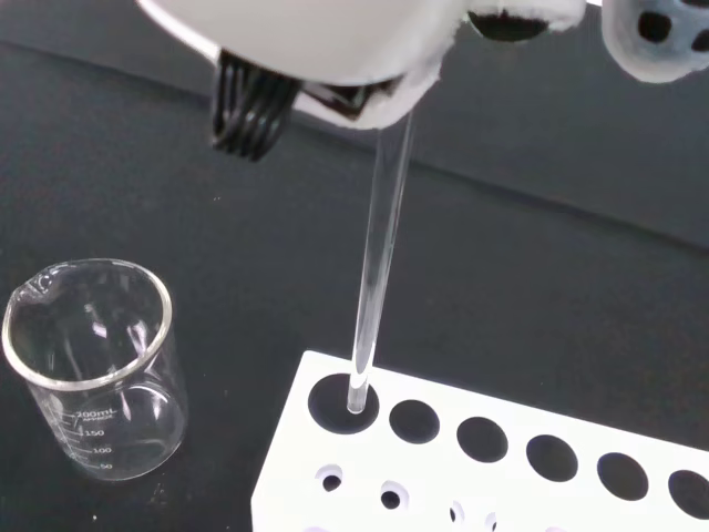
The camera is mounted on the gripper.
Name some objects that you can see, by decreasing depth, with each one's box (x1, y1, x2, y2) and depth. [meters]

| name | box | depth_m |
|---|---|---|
| clear glass beaker | [2, 259, 187, 480] | 0.340 |
| white test tube rack | [251, 352, 709, 532] | 0.275 |

